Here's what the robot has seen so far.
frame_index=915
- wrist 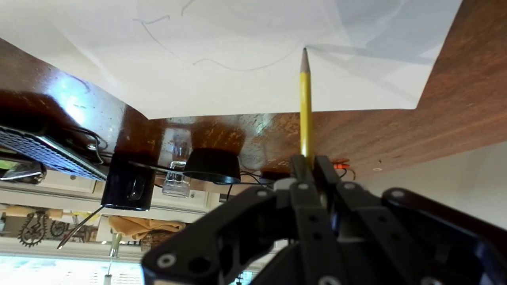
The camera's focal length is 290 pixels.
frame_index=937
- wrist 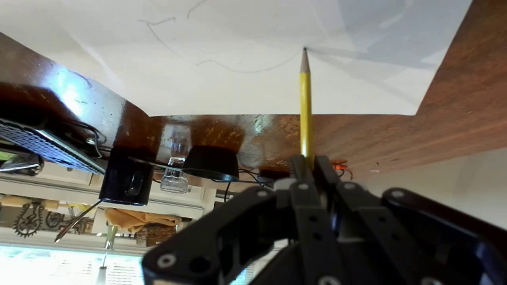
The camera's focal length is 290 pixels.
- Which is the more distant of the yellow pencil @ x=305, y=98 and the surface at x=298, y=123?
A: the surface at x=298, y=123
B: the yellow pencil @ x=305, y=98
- A
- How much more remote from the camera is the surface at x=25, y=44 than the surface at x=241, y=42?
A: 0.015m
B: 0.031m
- B
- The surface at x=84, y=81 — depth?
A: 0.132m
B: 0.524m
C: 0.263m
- C
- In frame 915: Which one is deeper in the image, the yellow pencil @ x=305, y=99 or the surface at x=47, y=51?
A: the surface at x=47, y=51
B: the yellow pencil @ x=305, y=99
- A
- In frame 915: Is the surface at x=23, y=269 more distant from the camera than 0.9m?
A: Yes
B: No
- A
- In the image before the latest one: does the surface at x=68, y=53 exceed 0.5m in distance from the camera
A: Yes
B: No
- B
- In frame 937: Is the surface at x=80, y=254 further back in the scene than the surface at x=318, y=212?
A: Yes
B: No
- A
